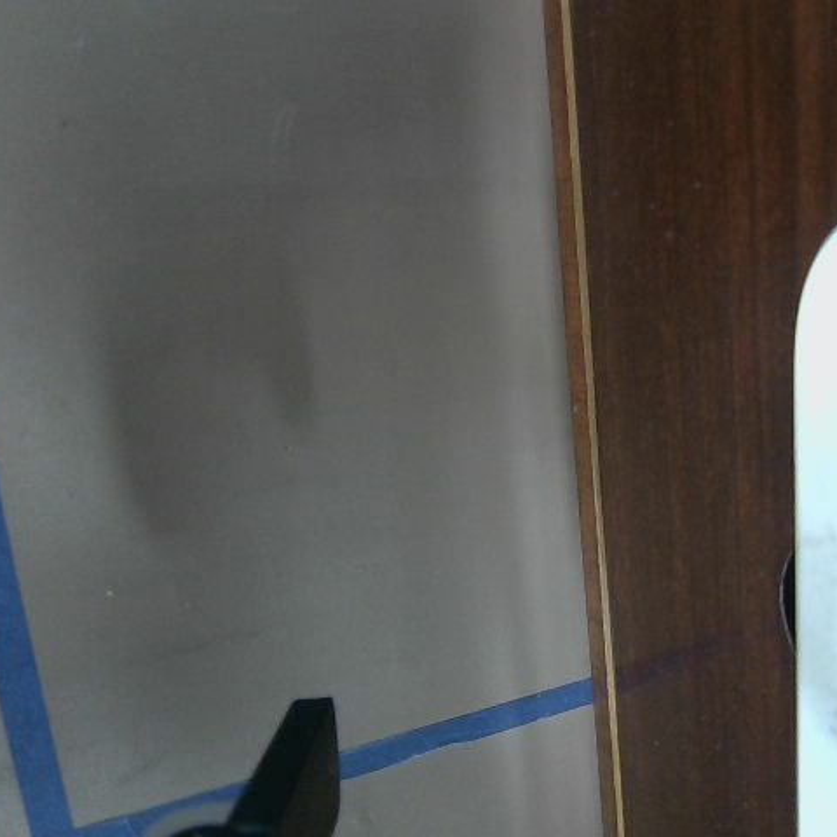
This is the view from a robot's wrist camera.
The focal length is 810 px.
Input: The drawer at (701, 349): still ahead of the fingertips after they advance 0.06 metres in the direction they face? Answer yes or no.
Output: no
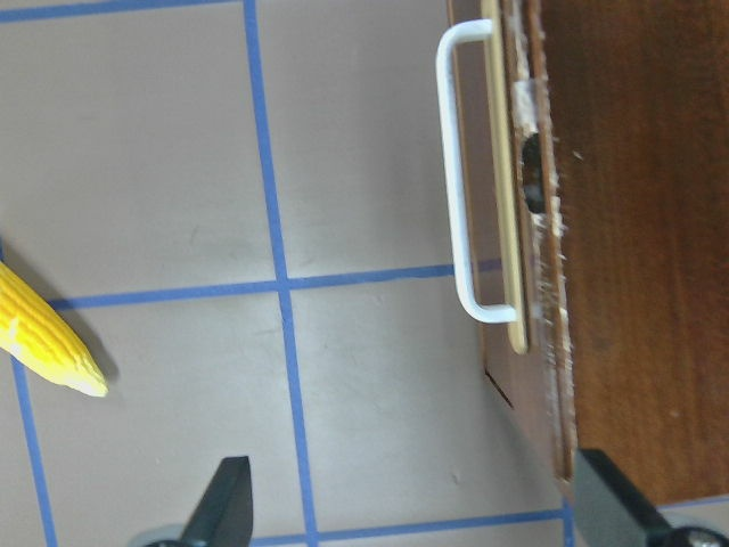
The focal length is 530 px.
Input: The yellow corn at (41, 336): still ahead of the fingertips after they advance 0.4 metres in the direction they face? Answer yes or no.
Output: no
